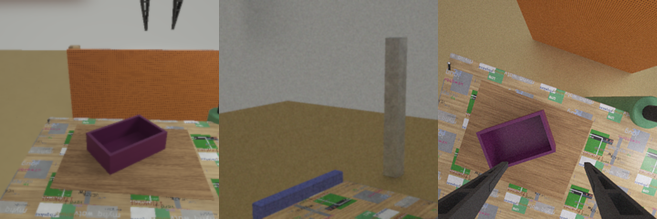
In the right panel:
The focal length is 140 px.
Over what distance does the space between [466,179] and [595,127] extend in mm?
408

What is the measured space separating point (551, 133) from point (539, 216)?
263 millimetres

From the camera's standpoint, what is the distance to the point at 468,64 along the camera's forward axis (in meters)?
0.405

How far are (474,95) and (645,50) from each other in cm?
81.0

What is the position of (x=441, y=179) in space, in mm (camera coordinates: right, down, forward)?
(-310, 207, 441)

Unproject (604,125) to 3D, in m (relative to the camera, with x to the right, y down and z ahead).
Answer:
(0.164, 0.047, 0.393)

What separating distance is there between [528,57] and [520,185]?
965 millimetres

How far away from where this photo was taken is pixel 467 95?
16.26 inches

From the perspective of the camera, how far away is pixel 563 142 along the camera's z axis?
1.327 ft

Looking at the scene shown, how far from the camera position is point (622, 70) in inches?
43.32

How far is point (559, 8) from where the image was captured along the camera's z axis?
62.0 cm

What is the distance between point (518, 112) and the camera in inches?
15.97

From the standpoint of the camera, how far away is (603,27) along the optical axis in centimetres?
63.3

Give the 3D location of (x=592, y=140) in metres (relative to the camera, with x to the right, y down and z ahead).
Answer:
(0.133, 0.091, 0.399)

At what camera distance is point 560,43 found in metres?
1.009

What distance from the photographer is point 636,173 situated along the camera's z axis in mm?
399
